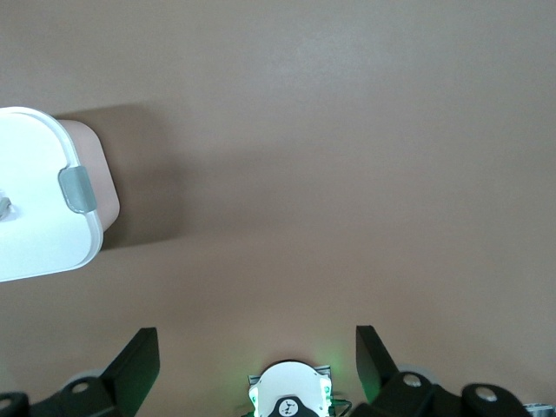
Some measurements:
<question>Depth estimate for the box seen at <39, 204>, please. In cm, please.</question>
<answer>46.4</answer>
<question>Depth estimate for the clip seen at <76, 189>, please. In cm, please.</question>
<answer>45.9</answer>
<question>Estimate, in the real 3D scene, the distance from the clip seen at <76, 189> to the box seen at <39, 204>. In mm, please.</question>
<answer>59</answer>
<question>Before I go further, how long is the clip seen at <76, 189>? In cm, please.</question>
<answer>6.6</answer>
